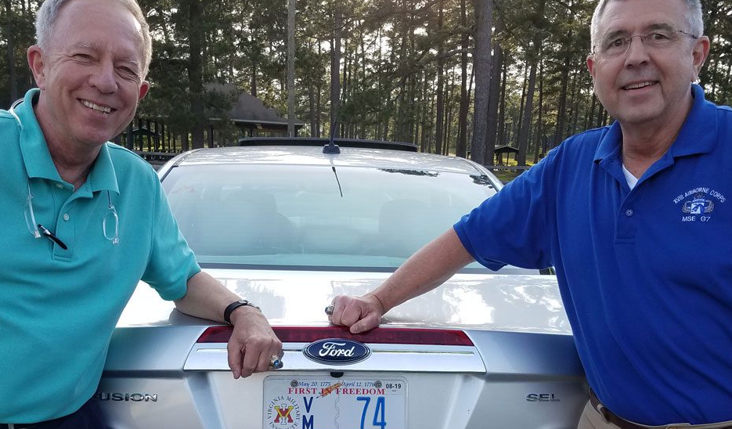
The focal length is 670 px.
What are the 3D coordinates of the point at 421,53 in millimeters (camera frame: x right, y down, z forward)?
(1648, -4777, 19977)

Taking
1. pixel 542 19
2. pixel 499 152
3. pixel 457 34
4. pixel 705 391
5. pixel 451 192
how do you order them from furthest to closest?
1. pixel 499 152
2. pixel 457 34
3. pixel 542 19
4. pixel 451 192
5. pixel 705 391

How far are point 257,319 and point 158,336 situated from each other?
0.29m

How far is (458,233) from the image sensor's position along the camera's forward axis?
227 centimetres

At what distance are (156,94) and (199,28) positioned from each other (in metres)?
3.08

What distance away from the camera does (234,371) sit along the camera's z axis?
5.63 feet

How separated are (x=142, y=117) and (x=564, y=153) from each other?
3520 cm

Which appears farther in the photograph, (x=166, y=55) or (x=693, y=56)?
(x=166, y=55)

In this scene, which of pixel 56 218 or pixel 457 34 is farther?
pixel 457 34

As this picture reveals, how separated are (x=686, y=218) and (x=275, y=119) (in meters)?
43.5

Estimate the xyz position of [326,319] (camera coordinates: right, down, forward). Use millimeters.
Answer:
(-116, 304, 1925)

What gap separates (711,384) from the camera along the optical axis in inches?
65.4

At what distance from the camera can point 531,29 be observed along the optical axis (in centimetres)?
2111

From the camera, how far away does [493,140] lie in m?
28.9

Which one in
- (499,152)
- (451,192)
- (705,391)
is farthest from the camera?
(499,152)

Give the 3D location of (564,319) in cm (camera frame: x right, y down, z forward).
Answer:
(62, 33, 207)

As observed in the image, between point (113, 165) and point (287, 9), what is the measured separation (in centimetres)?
2501

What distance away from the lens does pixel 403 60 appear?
20.3m

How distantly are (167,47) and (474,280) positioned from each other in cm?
2643

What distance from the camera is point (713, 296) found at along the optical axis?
1.65 metres

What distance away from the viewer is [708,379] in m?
1.66

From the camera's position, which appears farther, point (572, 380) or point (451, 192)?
point (451, 192)

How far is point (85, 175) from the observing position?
6.11ft
